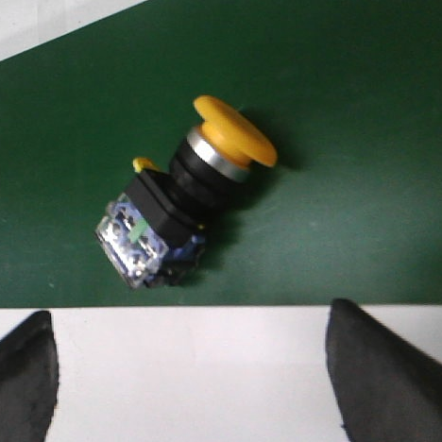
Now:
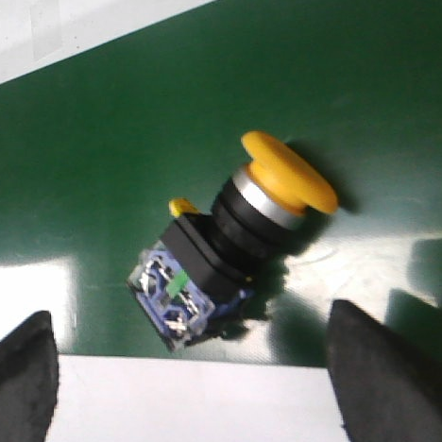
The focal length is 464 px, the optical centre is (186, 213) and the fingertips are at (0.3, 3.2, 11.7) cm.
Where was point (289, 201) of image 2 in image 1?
[235, 156]
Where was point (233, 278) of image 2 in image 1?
[186, 223]
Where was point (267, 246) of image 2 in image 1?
[216, 196]
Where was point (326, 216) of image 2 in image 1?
[269, 171]
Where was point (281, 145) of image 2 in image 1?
[230, 109]
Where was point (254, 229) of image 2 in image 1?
[204, 179]
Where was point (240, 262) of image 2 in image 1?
[192, 210]
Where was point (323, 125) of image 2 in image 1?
[272, 94]
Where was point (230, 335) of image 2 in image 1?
[188, 281]
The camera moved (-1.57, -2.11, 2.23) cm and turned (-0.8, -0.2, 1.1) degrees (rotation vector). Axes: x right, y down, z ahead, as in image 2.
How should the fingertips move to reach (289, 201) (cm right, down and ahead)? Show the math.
In image 1: (235, 156)
Lens distortion: small
Without the rotation = (235, 156) rotated by (0.8, 0.2, -1.1) degrees = (236, 148)
Shift in x = 236 - 289 = -53 px
Pixels from centre = 236 - 186 = 50 px
Depth = (focal length * move right - pixels from centre * move ahead) / shift = (464 * (-1.57) - 50 * 2.23) / (-53) = (-728.48 - 111.5) / (-53) = -839.98 / (-53) = 15.8 cm
Right of the camera = (x - centre x) * depth / focal length = (289 - 186) * 15.8 / 464 = 3.5 cm
Down from the camera = (y - centre y) * depth / focal length = (201 - 213) * 15.8 / 464 = -0.4 cm
From the fingertips = (right, down, depth) - fingertips = (3.5, -0.4, 15.8) - (0.3, 3.2, 11.7) = (3.2, -3.6, 4.1) cm
Is that point where the fingertips would close? no
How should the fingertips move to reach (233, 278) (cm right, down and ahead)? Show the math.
In image 1: (186, 223)
Lens distortion: small
Without the rotation = (186, 223) rotated by (0.8, 0.2, -1.1) degrees = (188, 217)
Shift in y = 217 - 278 = -61 px
Pixels from centre = 217 - 213 = 4 px
Depth = (focal length * move down - pixels from centre * move ahead) / shift = (464 * (-2.11) - 4 * 2.23) / (-61) = (-979.04 - 8.92) / (-61) = -987.96 / (-61) = 16.2 cm
Right of the camera = (x - centre x) * depth / focal length = (233 - 186) * 16.2 / 464 = 1.6 cm
Down from the camera = (y - centre y) * depth / focal length = (278 - 213) * 16.2 / 464 = 2.3 cm
From the fingertips = (right, down, depth) - fingertips = (1.6, 2.3, 16.2) - (0.3, 3.2, 11.7) = (1.3, -0.9, 4.5) cm
Is that point where the fingertips would close? no
